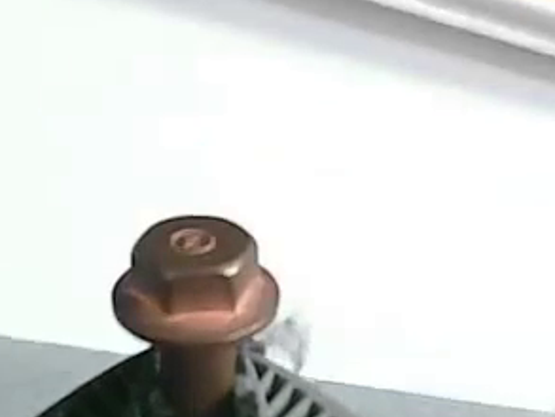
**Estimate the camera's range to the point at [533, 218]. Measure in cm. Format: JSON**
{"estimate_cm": 56.4}

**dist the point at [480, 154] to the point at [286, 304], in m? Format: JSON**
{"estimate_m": 0.151}

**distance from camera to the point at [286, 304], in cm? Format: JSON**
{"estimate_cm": 54.4}

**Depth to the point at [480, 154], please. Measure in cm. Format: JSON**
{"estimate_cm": 53.7}

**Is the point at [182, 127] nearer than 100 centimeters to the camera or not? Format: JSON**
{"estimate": true}

